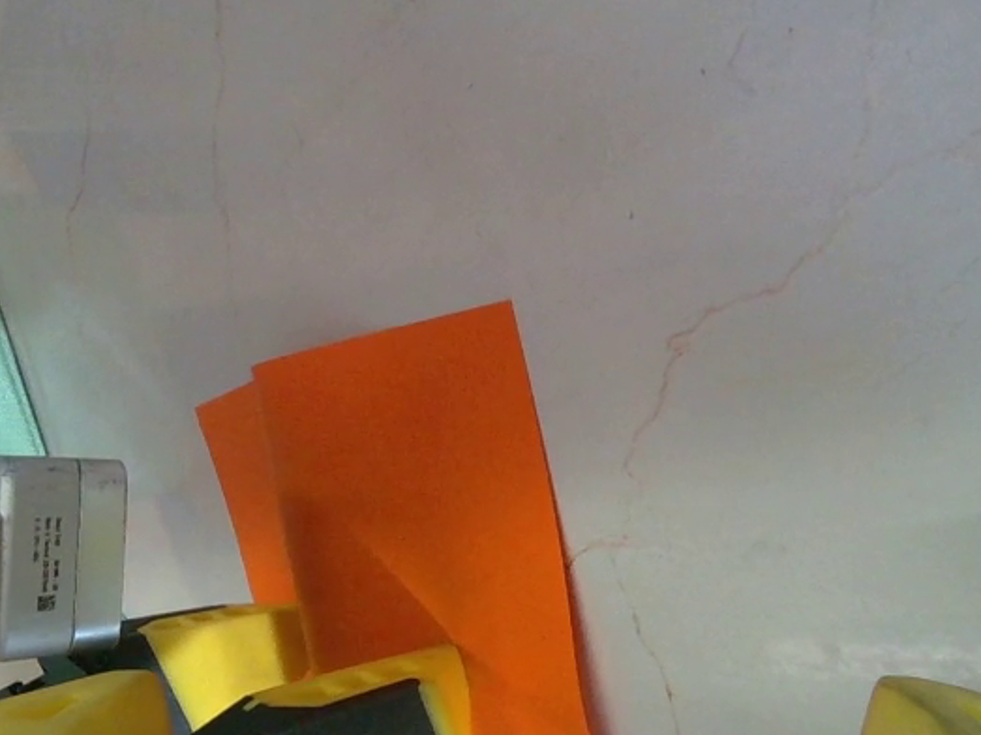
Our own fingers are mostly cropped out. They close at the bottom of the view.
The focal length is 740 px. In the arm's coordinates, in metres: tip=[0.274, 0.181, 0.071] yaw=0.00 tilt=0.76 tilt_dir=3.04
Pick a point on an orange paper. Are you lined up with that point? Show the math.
Orange paper: pixel (404, 479)
Where the gripper would land, going straight down: (744, 540)
Error right in the picture ≈ -0.098 m
Error up in the picture ≈ -0.019 m, ignoring height (the point only appears above the landing spot because of the viewpoint)
Picture right, in the arm's axes = (cos(yaw), sin(yaw)) = (cos(0.00), sin(0.00)) = (1.000, 0.000)
Picture up, in the arm's axes = (-sin(yaw), cos(yaw)) = (0.000, 1.000)
Move = error right * picture right + error up * picture up = -0.098 * (1.000, 0.000) + (-0.019) * (0.000, 1.000) = (-0.098, -0.019) m
New position = tip + move = (0.274, 0.181) + (-0.098, -0.019) = (0.176, 0.162) m
Length of the move = sqrt((-0.098)^2 + (-0.019)^2) = 0.100 m
Lined up (within 0.02 m)? 0.100 >= 0.02, so no
